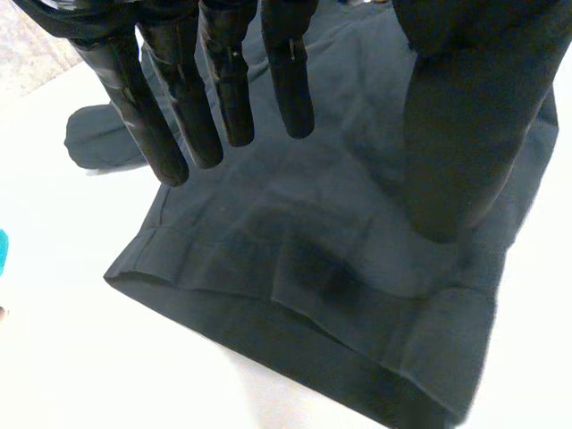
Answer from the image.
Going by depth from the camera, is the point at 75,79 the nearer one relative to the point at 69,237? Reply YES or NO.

NO

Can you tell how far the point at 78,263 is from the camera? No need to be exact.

Its depth is about 307 mm.

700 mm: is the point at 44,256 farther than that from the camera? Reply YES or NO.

NO

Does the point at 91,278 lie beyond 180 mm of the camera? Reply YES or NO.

YES

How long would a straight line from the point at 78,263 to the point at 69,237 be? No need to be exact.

They're about 35 mm apart.

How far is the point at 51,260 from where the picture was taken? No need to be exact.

It's about 311 mm away.

